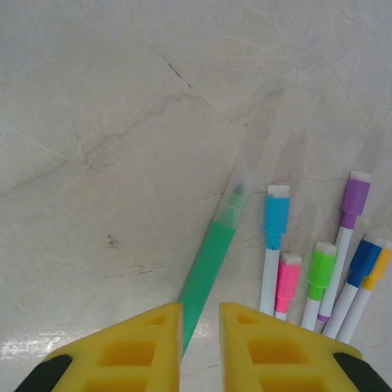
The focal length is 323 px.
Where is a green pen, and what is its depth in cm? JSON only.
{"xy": [211, 262], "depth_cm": 19.2}
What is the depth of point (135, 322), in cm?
7.6
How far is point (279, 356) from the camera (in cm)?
7.2
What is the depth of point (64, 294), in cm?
17.6
